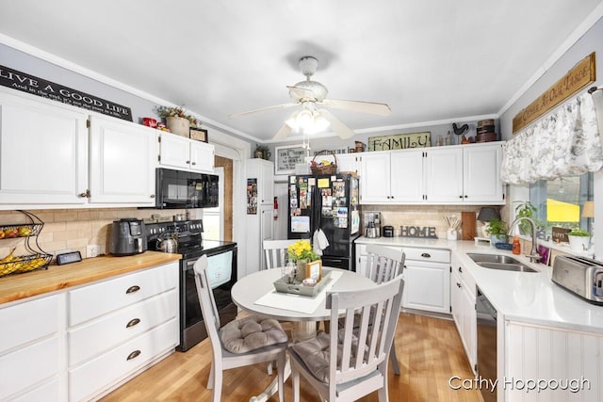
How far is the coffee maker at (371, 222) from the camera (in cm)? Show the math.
Edges: (372, 210), (372, 238)
Actual size ≈ 39.3 cm
Size in the image = 238 − 210 = 28 px
Focal length ≈ 270 px
Depth = focal length × actual size / size in the image = 270 × 39.3 / 28 = 379.0 cm
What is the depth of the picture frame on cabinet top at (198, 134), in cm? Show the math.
Edges: (189, 132), (208, 136)
Actual size ≈ 22.5 cm
Size in the image = √((208 − 189)² + (136 − 132)²) = 19 px
Depth = focal length × actual size / size in the image = 270 × 22.5 / 19 = 319.7 cm
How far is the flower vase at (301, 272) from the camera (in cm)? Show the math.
Edges: (301, 259), (300, 281)
Actual size ≈ 15.8 cm
Size in the image = √((301 − 300)² + (281 − 259)²) = 22 px
Depth = focal length × actual size / size in the image = 270 × 15.8 / 22 = 193.9 cm
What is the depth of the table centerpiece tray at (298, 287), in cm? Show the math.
Edges: (273, 283), (329, 282)
Actual size ≈ 37.0 cm
Size in the image = √((329 − 273)² + (283 − 282)²) = 56 px
Depth = focal length × actual size / size in the image = 270 × 37.0 / 56 = 178.4 cm
